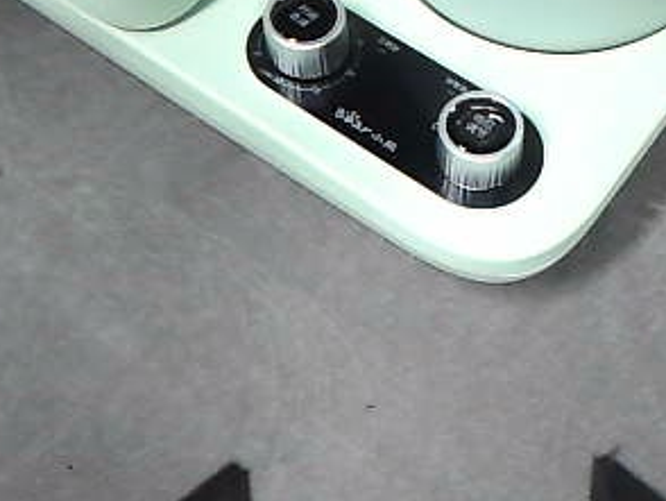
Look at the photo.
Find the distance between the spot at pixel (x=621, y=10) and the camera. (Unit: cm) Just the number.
39.4
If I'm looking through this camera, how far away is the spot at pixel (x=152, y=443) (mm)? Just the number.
410
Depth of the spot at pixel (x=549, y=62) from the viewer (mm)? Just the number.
415
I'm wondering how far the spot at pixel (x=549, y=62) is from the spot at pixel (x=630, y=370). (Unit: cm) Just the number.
13.1
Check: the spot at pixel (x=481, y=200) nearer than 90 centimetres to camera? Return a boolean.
true
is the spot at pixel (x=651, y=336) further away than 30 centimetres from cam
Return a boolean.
true
